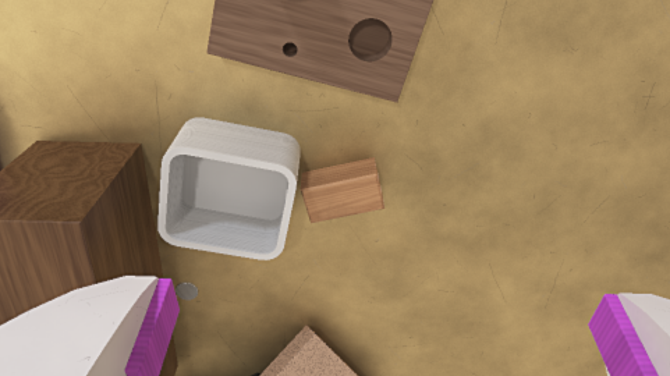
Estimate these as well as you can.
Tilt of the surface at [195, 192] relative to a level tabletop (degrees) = 0
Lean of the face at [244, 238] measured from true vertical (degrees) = 0
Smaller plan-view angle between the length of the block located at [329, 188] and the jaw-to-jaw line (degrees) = 15
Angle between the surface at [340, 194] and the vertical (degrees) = 90
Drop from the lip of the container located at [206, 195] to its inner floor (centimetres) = 4.4
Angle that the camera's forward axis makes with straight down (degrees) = 31
